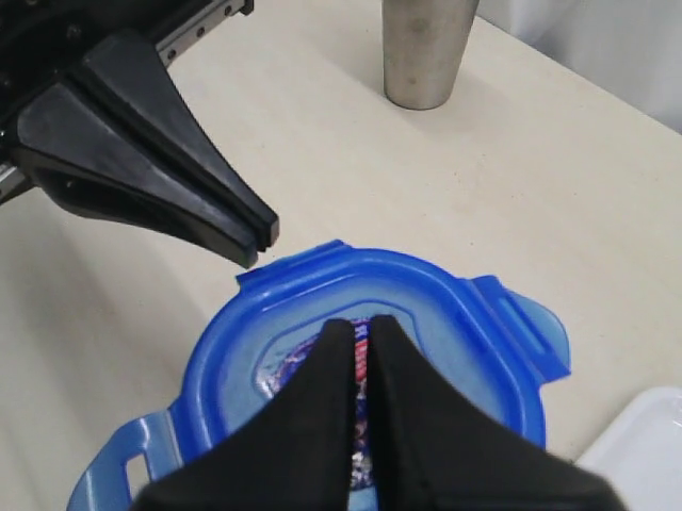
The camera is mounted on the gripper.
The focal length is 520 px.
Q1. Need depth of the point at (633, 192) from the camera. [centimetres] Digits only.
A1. 41.2

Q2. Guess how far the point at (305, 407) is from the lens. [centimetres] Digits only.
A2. 7.8

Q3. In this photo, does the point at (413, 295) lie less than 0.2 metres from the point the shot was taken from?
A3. Yes.

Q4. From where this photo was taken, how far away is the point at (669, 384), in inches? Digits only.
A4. 12.4

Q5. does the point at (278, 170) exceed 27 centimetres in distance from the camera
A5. Yes.

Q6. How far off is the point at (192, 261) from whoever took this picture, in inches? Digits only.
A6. 14.5

